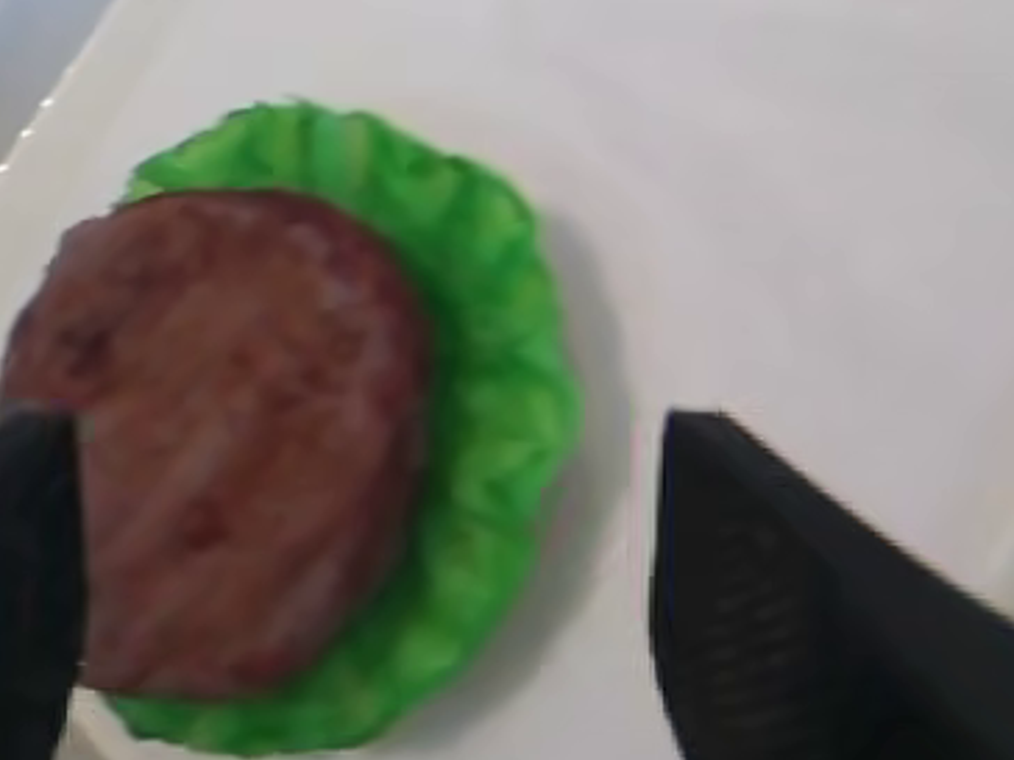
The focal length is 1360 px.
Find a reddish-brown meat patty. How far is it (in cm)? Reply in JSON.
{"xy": [235, 341], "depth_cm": 22.8}
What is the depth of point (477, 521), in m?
0.23
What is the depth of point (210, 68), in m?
0.31
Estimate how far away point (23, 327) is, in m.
0.25
